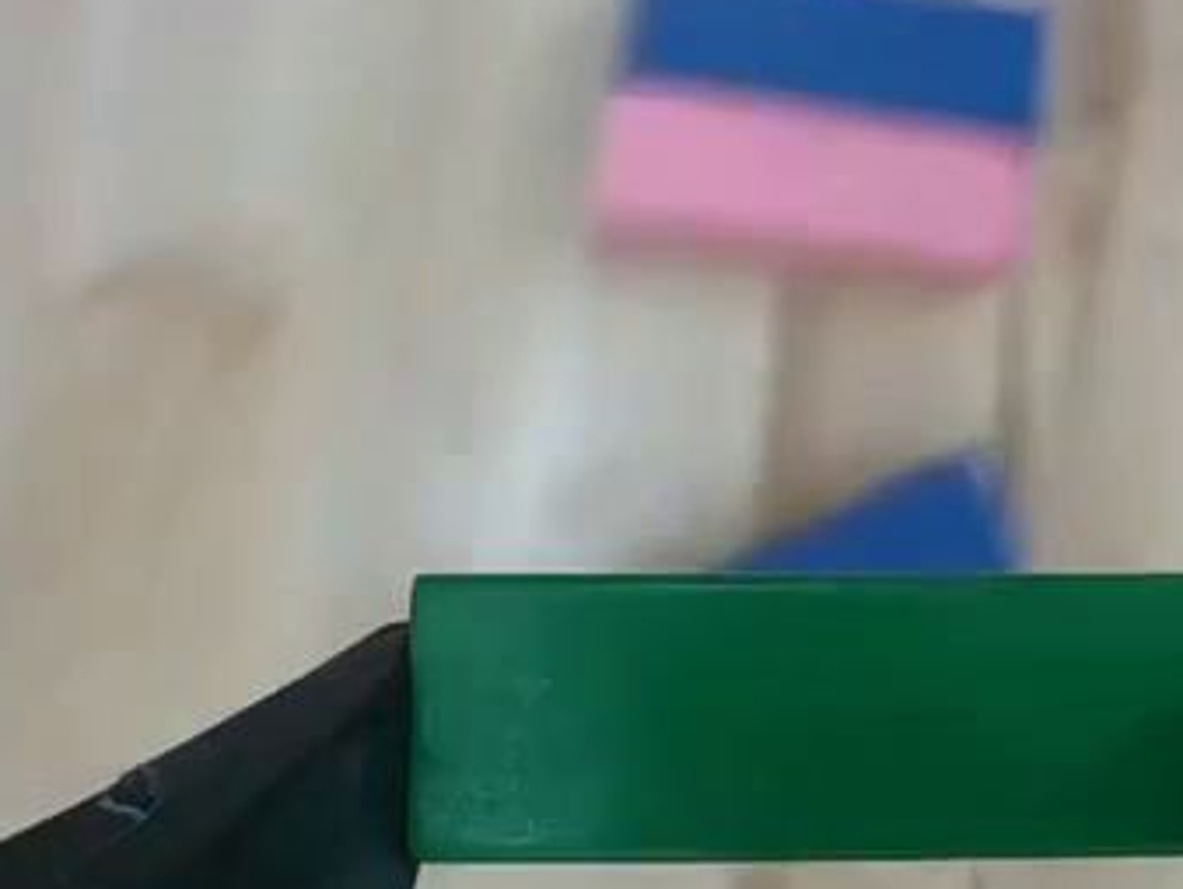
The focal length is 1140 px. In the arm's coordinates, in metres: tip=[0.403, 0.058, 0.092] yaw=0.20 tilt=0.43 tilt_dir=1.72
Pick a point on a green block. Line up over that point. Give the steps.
Green block: at (838, 719)
Spot straight below the gripper: (855, 683)
Gap right in the picture ≈ -0.003 m
Gap up in the picture ≈ -0.001 m
Picture right, in the arm's axes = (cos(yaw), sin(yaw)) = (cos(0.20), sin(0.20)) = (0.980, 0.199)
Picture up, in the arm's axes = (-sin(yaw), cos(yaw)) = (-0.199, 0.980)
Move = gap right × picture right + gap up × picture up = -0.003 × (0.980, 0.199) + (-0.001) × (-0.199, 0.980) = (-0.003, -0.002) m
Goal = tip + move = (0.403, 0.058) + (-0.003, -0.002) = (0.400, 0.056) m
Distance to move = √((-0.003)² + (-0.002)²) = 0.004 m
Already lined up (within 0.02 m)? 0.004 < 0.02, so yes
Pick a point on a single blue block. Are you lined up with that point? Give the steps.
Single blue block: at (901, 523)
Spot straight below the gripper: (855, 683)
Gap right in the picture ≈ 0.018 m
Gap up in the picture ≈ 0.019 m
Picture right, in the arm's axes = (cos(yaw), sin(yaw)) = (cos(0.20), sin(0.20)) = (0.980, 0.199)
Picture up, in the arm's axes = (-sin(yaw), cos(yaw)) = (-0.199, 0.980)
Move = gap right × picture right + gap up × picture up = 0.018 × (0.980, 0.199) + 0.019 × (-0.199, 0.980) = (0.014, 0.022) m
Goal = tip + move = (0.403, 0.058) + (0.014, 0.022) = (0.417, 0.080) m
Distance to move = √(0.014² + 0.022²) = 0.026 m
Lined up (within 0.02 m)? 0.026 ≥ 0.02, so no
